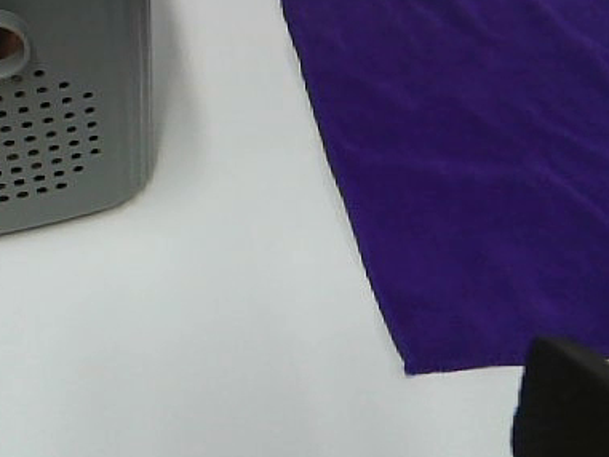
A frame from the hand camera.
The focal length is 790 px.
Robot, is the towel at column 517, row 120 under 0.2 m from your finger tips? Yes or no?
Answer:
No.
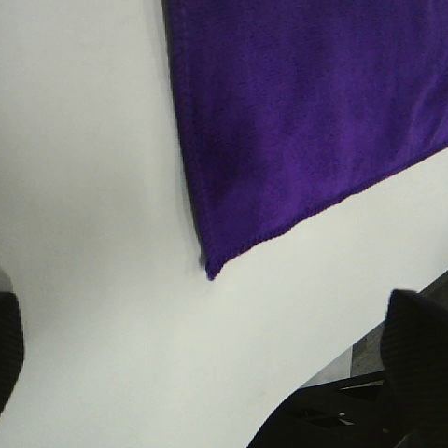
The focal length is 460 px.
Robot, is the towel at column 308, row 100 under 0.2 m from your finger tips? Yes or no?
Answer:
Yes.
